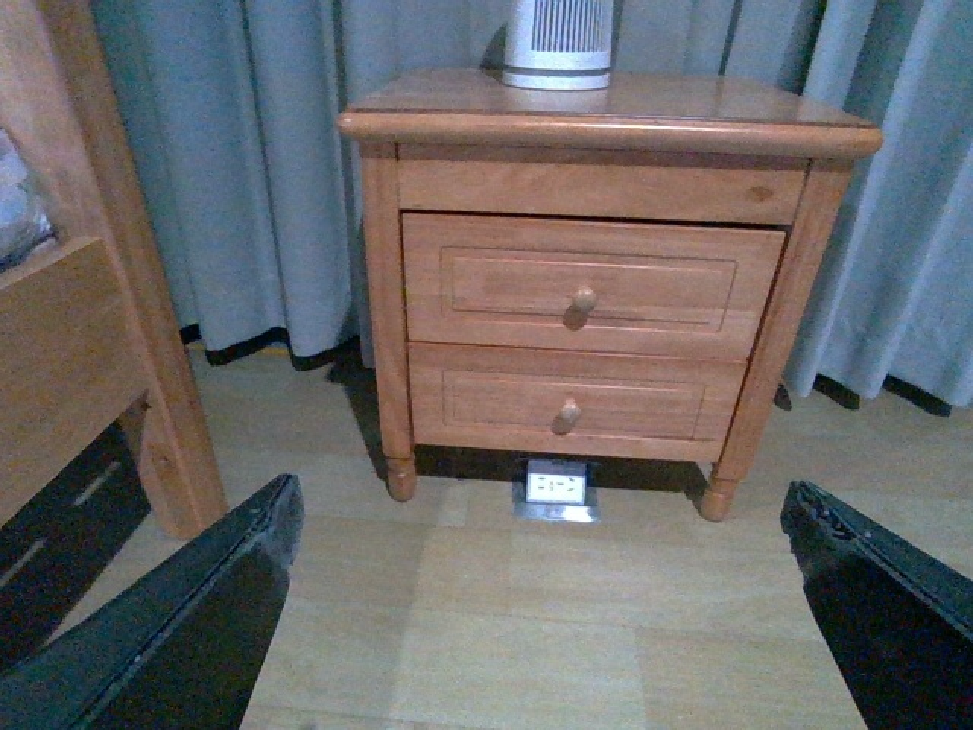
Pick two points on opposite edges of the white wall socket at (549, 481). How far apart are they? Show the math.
Actual span ≈ 8.2 cm
Edge pixels: (526, 480), (586, 483)
Apparent span = √((586 − 526)² + (483 − 480)²) = 60 px
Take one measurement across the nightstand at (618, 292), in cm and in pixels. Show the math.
Actual span ≈ 43.0 cm
Edge pixels: (369, 276), (804, 304)
Apparent span = √((804 − 369)² + (304 − 276)²) = 436 px
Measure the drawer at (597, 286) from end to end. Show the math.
Actual span ≈ 35.6 cm
Edge pixels: (406, 277), (764, 295)
Apparent span = √((764 − 406)² + (295 − 277)²) = 358 px
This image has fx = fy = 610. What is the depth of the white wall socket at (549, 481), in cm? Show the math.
Depth = focal length × actual span / apparent span = 610 × 8.2 / 60 = 83.4 cm
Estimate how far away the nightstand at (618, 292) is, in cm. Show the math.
Depth = focal length × actual span / apparent span = 610 × 43.0 / 436 = 60.2 cm
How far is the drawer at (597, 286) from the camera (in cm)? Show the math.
Depth = focal length × actual span / apparent span = 610 × 35.6 / 358 = 60.7 cm
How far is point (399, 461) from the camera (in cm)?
75.8
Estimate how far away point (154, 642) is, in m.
0.07
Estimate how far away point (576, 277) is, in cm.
60.0
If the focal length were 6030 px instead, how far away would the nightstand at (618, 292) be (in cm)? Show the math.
Depth = focal length × actual span / apparent span = 6030 × 43.0 / 436 = 594.7 cm
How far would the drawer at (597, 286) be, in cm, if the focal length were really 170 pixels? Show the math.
Depth = focal length × actual span / apparent span = 170 × 35.6 / 358 = 16.9 cm
